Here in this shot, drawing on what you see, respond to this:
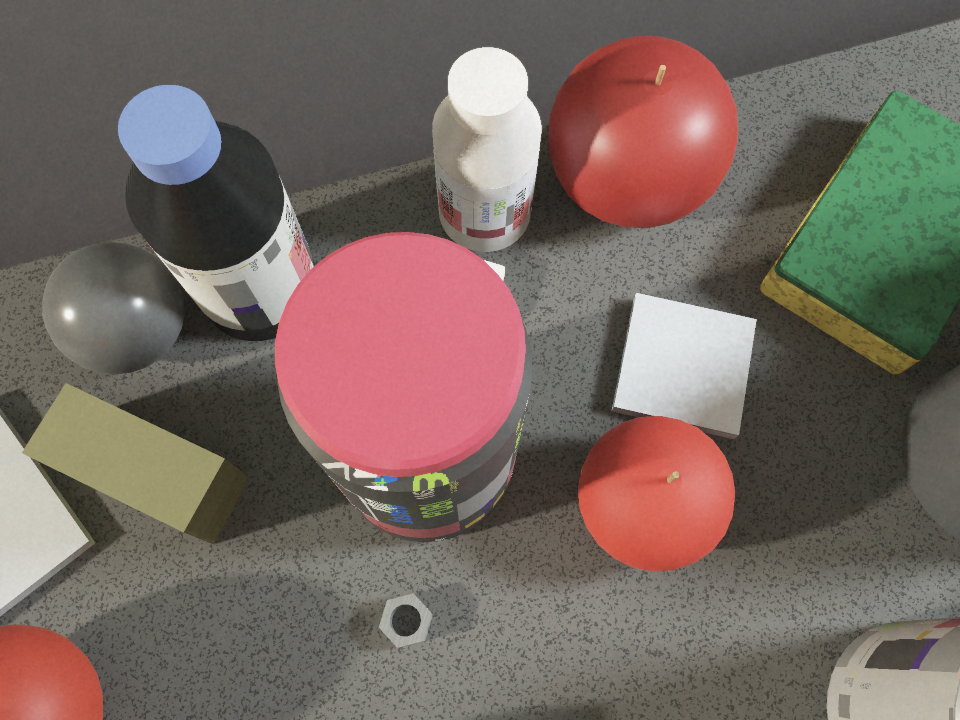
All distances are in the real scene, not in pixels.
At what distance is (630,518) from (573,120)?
16.7 cm

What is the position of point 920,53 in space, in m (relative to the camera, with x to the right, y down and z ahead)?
(0.227, -0.158, 0.464)

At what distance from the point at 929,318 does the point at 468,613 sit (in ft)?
0.771

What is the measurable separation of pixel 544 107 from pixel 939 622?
0.686 m

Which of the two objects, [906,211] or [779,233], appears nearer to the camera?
[906,211]

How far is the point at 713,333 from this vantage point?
40.7cm

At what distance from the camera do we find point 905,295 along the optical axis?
1.284ft

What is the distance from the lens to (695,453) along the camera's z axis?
13.51 inches

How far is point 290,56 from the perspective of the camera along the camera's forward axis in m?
0.723

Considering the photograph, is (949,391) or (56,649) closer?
(56,649)

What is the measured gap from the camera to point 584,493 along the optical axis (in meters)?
0.356

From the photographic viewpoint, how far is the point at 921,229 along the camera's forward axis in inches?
15.80

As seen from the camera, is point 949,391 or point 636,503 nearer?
point 636,503

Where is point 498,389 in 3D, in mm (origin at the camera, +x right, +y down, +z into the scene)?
(5, 8, 248)

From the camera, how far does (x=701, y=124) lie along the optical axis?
368 millimetres

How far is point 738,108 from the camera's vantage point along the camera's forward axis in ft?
1.486

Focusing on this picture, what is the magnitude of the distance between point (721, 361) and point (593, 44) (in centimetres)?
51.7
